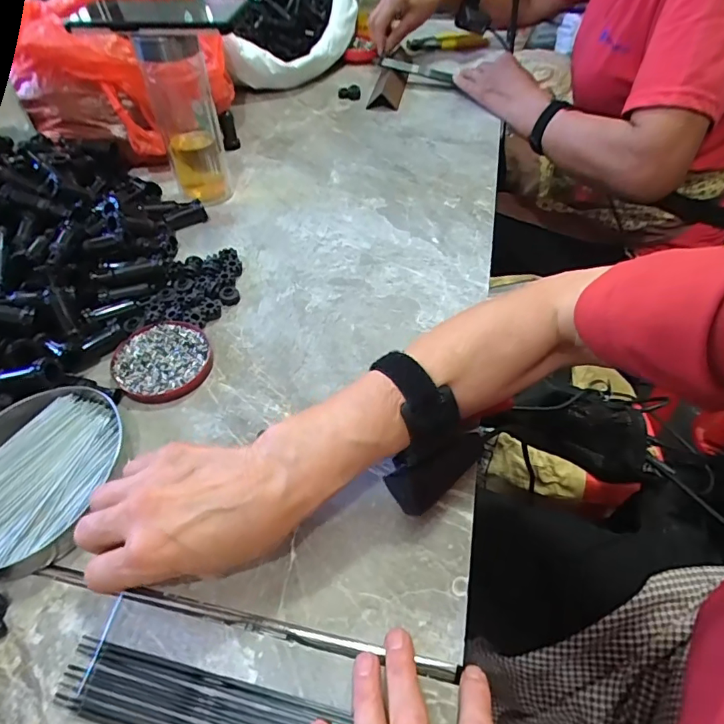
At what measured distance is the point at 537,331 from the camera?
300 mm

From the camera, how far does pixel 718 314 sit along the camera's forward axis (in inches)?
8.93

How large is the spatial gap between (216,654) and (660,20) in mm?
723

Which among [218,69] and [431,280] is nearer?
[431,280]

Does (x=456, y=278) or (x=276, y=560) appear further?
(x=456, y=278)

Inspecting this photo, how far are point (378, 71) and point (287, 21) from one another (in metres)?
0.187

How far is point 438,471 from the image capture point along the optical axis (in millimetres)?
331

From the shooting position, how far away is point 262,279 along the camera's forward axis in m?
0.487

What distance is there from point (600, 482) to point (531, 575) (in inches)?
7.50

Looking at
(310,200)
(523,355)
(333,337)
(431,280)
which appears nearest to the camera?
(523,355)

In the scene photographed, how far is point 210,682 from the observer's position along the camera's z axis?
0.269m

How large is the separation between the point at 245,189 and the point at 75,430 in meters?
0.362

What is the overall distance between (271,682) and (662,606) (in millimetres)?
345

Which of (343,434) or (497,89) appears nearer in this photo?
(343,434)

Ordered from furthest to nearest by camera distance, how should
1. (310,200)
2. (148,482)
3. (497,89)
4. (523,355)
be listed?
(497,89) → (310,200) → (523,355) → (148,482)

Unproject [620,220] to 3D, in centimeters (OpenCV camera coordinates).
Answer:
(41.8, -22.8, 77.0)

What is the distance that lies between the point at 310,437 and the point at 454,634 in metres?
0.146

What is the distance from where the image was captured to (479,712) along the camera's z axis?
24.6 centimetres

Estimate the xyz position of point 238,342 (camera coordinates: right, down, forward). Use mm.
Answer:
(-112, -18, 434)

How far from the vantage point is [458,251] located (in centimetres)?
51.4

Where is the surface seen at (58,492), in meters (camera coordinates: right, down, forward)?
(-0.209, 0.090, 0.328)

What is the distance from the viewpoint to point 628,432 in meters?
0.560

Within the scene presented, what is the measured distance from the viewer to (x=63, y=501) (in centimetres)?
32.4
